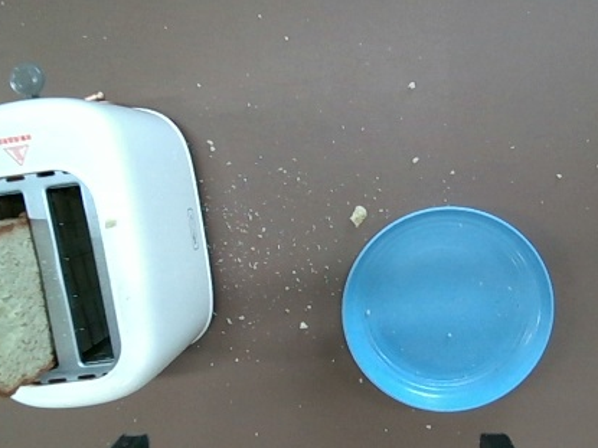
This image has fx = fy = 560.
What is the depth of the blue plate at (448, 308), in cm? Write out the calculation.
Physical size ≈ 19.8 cm
Opposite edges: (342, 309), (552, 309)
Apparent size = 552 − 342 = 210 px
Distance from the camera = focal length × physical size ÷ apparent size = 560 × 19.8 ÷ 210 = 52.8 cm
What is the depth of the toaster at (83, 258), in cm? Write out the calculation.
Physical size ≈ 21.5 cm
Opposite edges: (57, 98), (107, 401)
Apparent size = √((107 − 57)² + (401 − 98)²) = 307 px
Distance from the camera = focal length × physical size ÷ apparent size = 560 × 21.5 ÷ 307 = 39.2 cm
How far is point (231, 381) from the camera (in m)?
0.57
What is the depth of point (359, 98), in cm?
52.5
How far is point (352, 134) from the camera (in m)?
0.53
